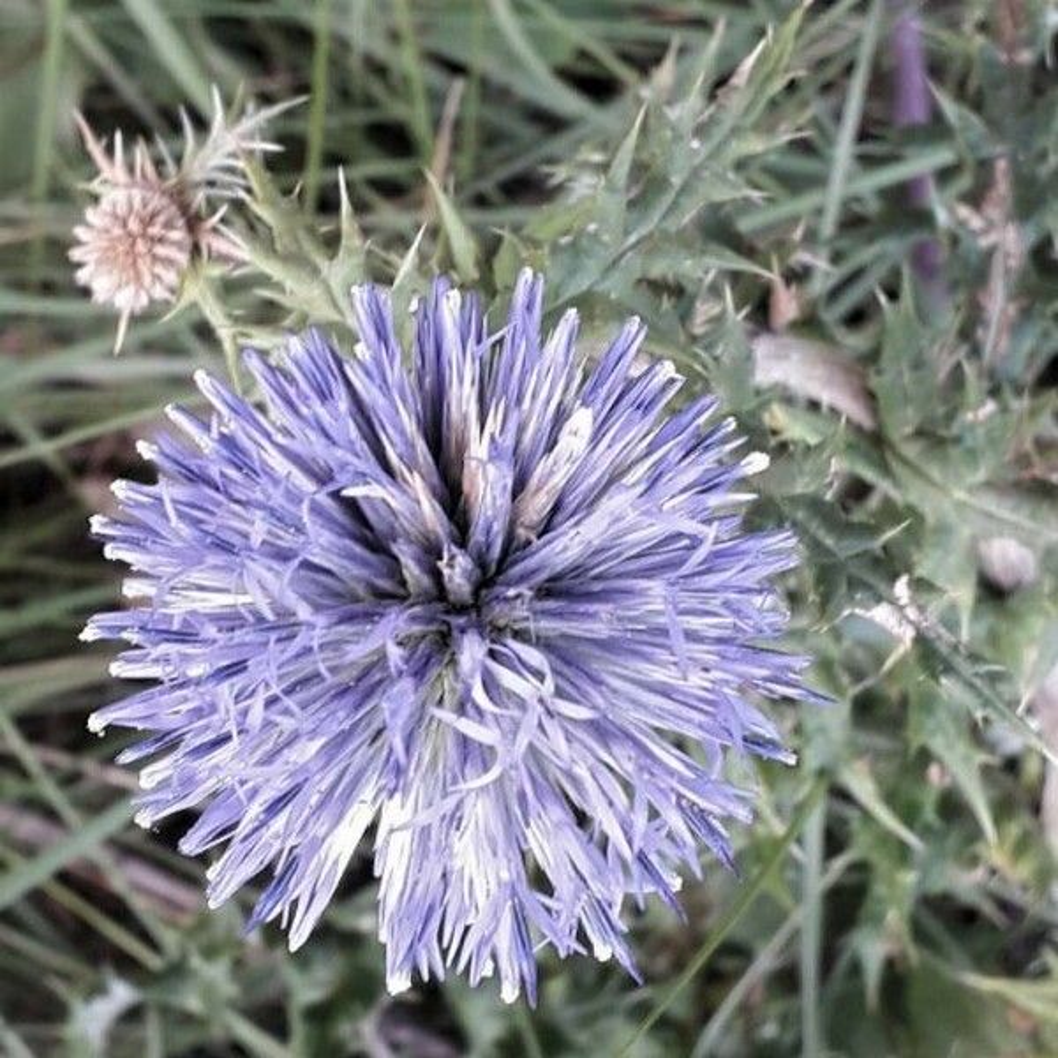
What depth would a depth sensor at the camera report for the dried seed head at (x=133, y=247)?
16.3 centimetres
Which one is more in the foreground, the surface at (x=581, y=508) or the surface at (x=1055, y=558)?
the surface at (x=581, y=508)
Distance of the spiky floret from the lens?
14.9 centimetres
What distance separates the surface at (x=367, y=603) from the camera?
14.8 centimetres
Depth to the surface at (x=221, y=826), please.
15.0 centimetres
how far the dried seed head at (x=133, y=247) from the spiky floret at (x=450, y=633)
3.7 centimetres
